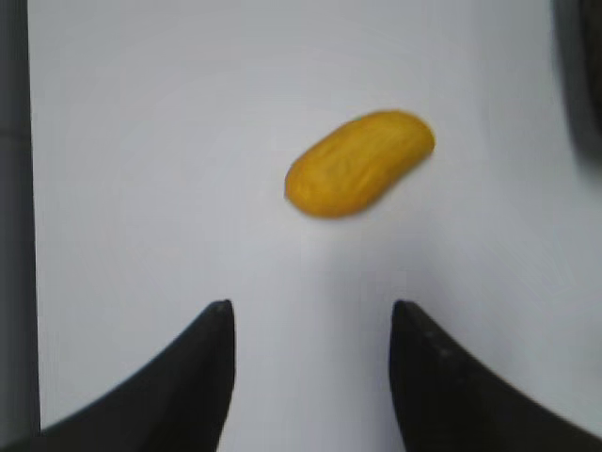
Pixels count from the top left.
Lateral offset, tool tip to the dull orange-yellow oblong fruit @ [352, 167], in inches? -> right by 1.2 inches
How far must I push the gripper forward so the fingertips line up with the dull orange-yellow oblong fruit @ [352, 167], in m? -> 0.212 metres
